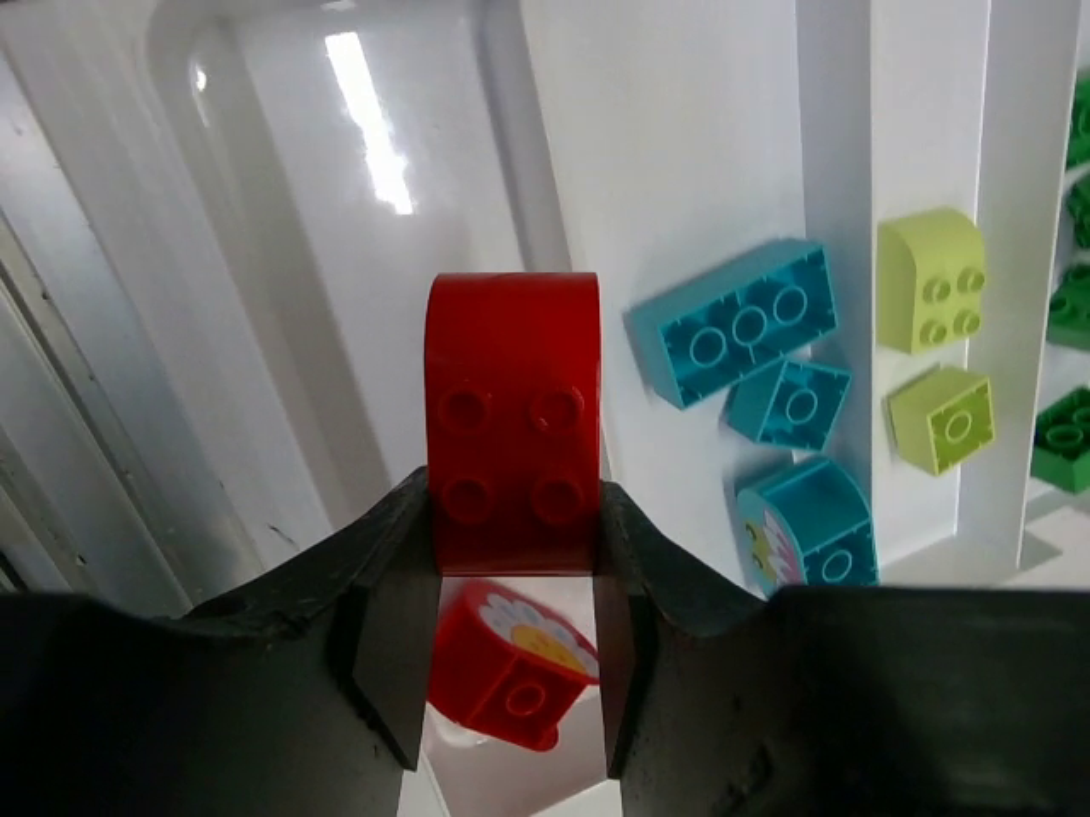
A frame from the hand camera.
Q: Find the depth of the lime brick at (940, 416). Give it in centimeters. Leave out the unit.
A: 26.0
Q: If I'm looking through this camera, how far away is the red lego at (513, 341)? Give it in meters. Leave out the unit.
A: 0.118
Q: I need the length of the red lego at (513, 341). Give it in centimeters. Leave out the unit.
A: 5.7
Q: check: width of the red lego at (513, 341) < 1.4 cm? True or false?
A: False.
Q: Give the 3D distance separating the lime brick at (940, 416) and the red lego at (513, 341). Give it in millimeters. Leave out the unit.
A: 215
